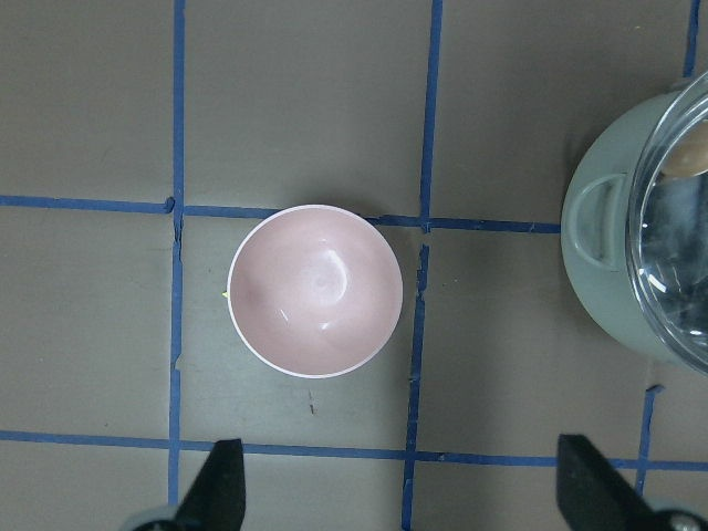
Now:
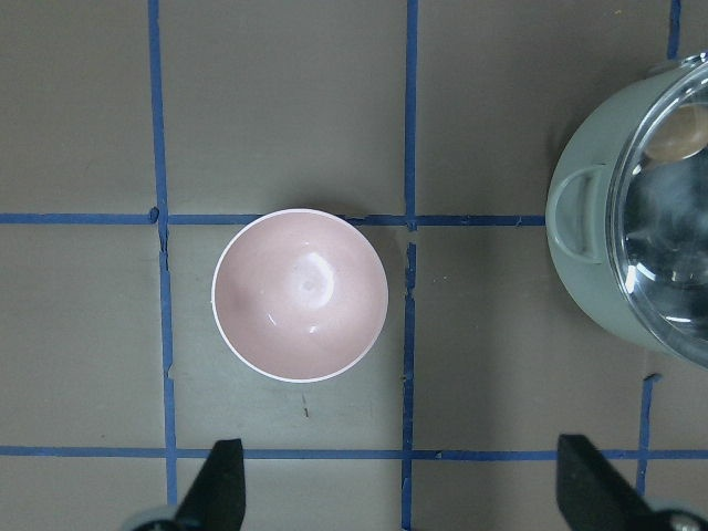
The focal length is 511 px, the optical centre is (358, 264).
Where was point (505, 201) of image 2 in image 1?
[519, 208]
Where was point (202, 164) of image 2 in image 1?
[221, 156]
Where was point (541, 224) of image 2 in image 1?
[555, 231]
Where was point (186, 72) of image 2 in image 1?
[210, 64]
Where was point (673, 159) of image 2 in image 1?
[685, 175]
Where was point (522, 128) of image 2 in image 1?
[540, 137]
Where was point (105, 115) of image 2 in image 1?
[126, 102]
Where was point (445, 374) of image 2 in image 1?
[452, 376]
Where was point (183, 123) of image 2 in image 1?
[203, 114]
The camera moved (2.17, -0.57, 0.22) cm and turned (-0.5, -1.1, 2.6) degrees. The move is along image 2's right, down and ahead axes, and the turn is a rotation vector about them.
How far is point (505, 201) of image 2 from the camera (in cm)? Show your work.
Same point in image 1: (519, 208)
Lens distortion: small
With the camera's turn undone = (519, 208) rotated by (0.5, 1.1, -2.6) degrees = (527, 196)
Parallax in x = 527 − 505 = 22 px
Pixels from centre = 527 − 358 = 169 px
Depth = (focal length × move right − pixels from centre × move ahead) ÷ parallax = (511 × 2.17 − 169 × 0.22) ÷ 22 = (1108.87 − 37.18) ÷ 22 = 1071.69 ÷ 22 = 48.7 cm
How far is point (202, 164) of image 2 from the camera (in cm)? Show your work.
Same point in image 1: (221, 156)
Lens distortion: small
With the camera's turn undone = (221, 156) rotated by (0.5, 1.1, -2.6) degrees = (226, 158)
Parallax in x = 226 − 202 = 24 px
Pixels from centre = 226 − 358 = -132 px
Depth = (focal length × move right − pixels from centre × move ahead) ÷ parallax = (511 × 2.17 − (-132) × 0.22) ÷ 24 = (1108.87 − (-29.04)) ÷ 24 = 1137.91 ÷ 24 = 47.4 cm
